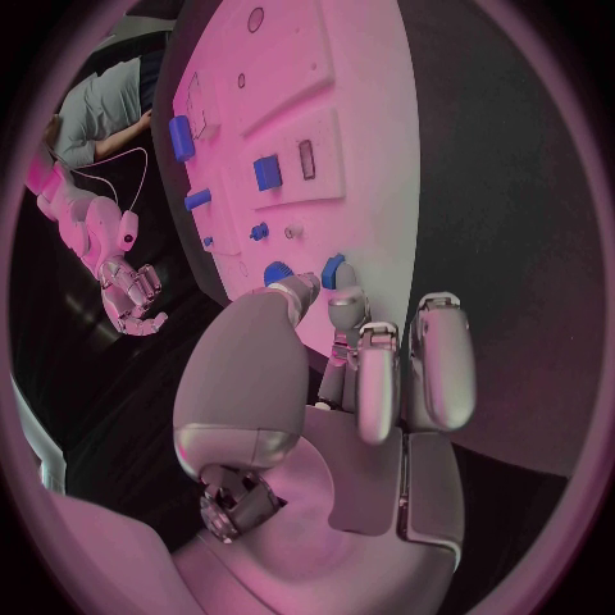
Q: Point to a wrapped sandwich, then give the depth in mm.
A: Wrapped sandwich not visible
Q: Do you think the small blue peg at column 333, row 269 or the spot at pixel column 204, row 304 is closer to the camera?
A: The small blue peg at column 333, row 269
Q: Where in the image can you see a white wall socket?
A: No white wall socket visible
